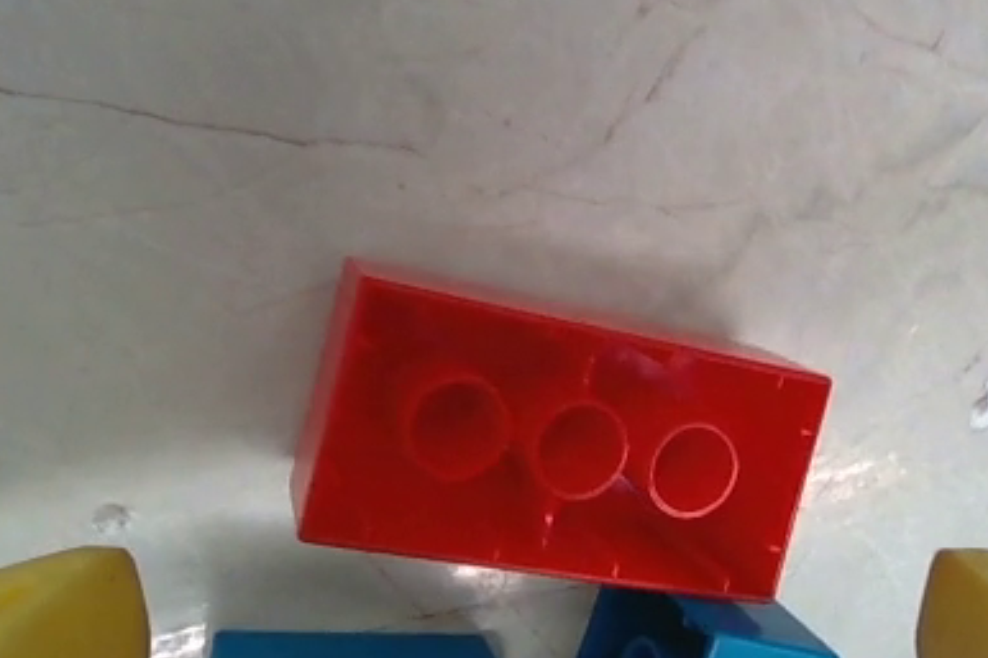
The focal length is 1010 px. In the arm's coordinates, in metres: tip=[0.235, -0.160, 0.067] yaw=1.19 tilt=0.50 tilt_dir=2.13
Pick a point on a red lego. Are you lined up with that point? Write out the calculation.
Red lego: at (561, 436)
Going straight down, the gripper lands at: (455, 502)
Gap right in the image ≈ 0.014 m
Gap up in the image ≈ 0.007 m
Image right, in the arm's axes = (cos(yaw), sin(yaw)) = (cos(1.19), sin(1.19)) = (0.372, 0.928)
Image up, in the arm's axes = (-sin(yaw), cos(yaw)) = (-0.928, 0.372)
Move = gap right * image right + gap up * image up = 0.014 * (0.372, 0.928) + 0.007 * (-0.928, 0.372) = (-0.001, 0.016) m
Goal = tip + move = (0.235, -0.160) + (-0.001, 0.016) = (0.234, -0.144) m
Distance to move = sqrt((-0.001)^2 + 0.016^2) = 0.016 m
Lined up (within 0.02 m)? 0.016 < 0.02, so yes
